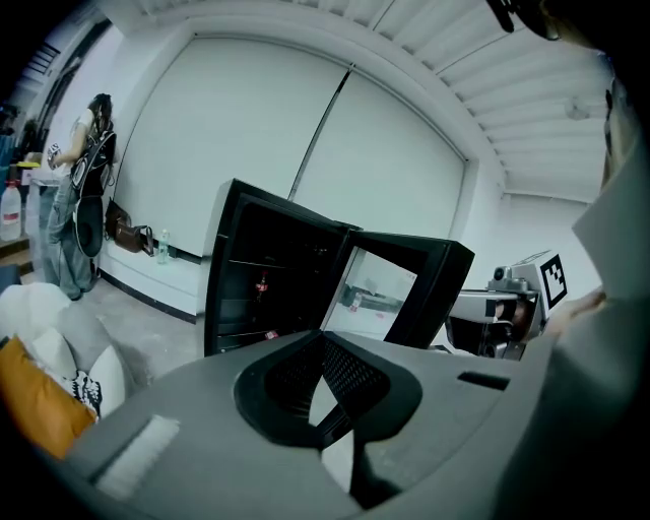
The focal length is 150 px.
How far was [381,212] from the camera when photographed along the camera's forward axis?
4.197 ft

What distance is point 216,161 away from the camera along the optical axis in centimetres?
87.4

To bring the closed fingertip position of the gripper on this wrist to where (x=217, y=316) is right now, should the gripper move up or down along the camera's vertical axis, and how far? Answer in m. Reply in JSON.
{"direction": "down", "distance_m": 0.073}

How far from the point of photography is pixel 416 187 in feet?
4.26

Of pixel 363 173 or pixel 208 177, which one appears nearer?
pixel 208 177

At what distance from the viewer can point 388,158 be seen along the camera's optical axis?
46.21 inches

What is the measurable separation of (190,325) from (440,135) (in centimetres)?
306.3

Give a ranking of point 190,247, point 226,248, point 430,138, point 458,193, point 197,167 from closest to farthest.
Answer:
point 226,248 → point 197,167 → point 190,247 → point 430,138 → point 458,193

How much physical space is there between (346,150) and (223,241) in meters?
1.24

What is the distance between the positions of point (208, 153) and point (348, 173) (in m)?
1.10

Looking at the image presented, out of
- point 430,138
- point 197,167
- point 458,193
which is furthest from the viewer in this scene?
point 458,193

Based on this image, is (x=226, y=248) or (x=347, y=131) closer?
(x=226, y=248)

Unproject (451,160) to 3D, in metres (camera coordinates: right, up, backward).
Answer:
(1.500, 1.156, -1.322)

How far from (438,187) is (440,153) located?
409mm

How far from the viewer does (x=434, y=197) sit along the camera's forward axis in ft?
4.49

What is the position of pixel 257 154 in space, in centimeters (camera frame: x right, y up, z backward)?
(-48.7, 75.3, -93.8)

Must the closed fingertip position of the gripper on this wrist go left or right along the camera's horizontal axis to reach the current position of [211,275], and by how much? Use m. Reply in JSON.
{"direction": "left", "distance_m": 0.231}

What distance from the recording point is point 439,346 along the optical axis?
74.19 inches

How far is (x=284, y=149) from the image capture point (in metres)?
0.97

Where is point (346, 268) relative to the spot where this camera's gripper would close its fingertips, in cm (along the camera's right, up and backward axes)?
(6.3, 2.0, -37.7)

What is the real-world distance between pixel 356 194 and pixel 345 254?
90.5cm

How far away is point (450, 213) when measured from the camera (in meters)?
1.47

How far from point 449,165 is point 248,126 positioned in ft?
6.81

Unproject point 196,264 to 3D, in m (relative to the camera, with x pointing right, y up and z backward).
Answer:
(-1.084, -0.052, -1.078)

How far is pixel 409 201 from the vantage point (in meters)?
1.32

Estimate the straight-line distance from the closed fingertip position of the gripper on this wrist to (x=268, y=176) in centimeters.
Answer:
118.0
